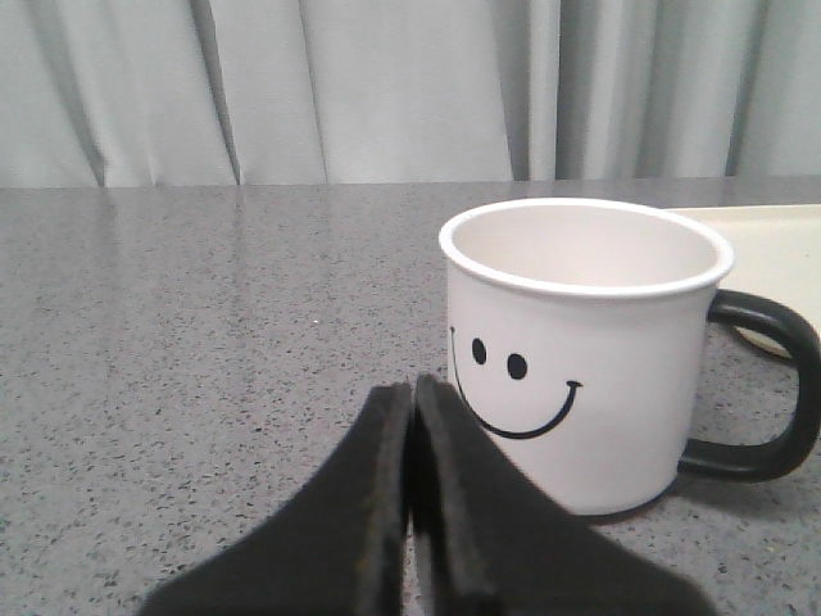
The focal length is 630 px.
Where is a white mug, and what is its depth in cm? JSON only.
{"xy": [583, 354], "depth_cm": 18.0}
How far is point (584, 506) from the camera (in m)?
0.204
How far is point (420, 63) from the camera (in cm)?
59.4
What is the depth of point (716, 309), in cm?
18.7
